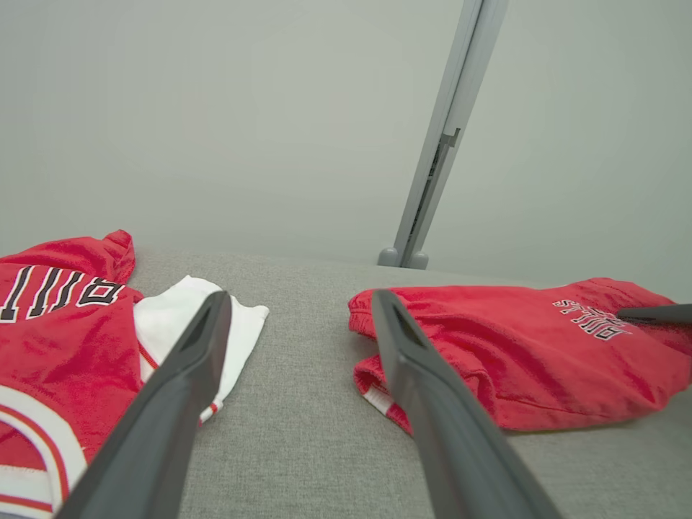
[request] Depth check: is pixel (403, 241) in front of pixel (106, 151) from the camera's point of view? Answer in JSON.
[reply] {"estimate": false}
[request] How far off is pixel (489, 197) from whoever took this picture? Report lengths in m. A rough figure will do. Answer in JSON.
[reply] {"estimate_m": 0.79}
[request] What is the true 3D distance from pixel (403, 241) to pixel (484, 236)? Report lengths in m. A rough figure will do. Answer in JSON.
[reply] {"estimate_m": 0.18}
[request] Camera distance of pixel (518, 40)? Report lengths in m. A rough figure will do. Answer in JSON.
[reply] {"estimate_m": 0.64}
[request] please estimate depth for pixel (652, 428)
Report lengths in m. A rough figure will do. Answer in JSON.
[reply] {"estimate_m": 0.28}
